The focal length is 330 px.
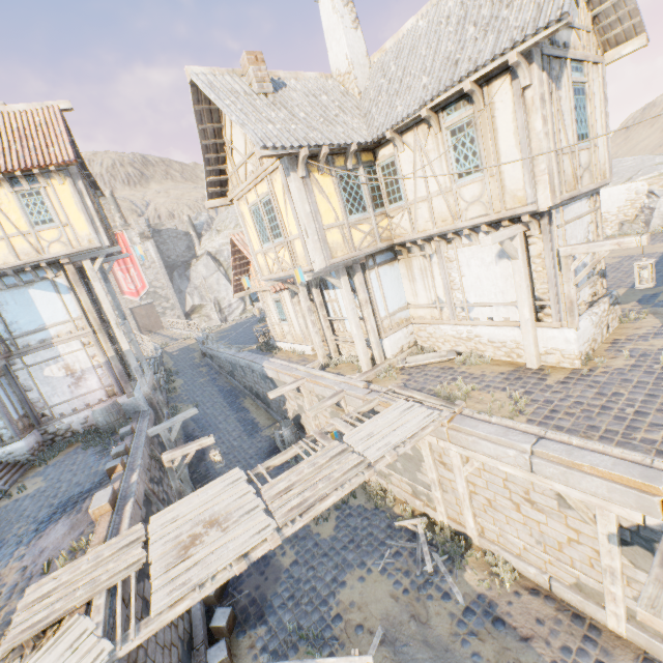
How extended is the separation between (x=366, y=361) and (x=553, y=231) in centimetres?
621

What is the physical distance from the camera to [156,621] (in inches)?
190

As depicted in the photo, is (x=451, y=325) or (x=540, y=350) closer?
(x=540, y=350)

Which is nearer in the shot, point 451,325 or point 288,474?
point 288,474

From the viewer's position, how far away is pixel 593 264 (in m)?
7.37

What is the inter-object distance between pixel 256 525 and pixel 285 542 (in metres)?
4.81

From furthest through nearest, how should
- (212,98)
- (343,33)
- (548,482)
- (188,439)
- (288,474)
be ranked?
(188,439)
(343,33)
(212,98)
(288,474)
(548,482)

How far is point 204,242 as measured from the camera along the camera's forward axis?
1984 inches

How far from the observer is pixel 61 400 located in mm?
13430

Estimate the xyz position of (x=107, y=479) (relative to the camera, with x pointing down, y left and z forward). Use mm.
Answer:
(4300, 6533, 9656)

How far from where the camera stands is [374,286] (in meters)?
11.2

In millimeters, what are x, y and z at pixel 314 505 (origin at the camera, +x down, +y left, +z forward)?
(3214, 317, 6141)

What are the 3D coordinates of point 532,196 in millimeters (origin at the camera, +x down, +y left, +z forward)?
(-2945, -4390, 7223)

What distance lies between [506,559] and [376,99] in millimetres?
12738

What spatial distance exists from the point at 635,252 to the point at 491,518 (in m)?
16.7

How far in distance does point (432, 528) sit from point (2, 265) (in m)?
16.5

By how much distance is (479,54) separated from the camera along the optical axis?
22.9ft

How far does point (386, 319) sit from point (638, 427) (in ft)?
23.1

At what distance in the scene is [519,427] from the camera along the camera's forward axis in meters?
6.73

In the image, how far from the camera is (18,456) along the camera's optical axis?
12.1 metres

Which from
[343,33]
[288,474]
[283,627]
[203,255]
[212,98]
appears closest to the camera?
[288,474]

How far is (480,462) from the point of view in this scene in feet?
23.1
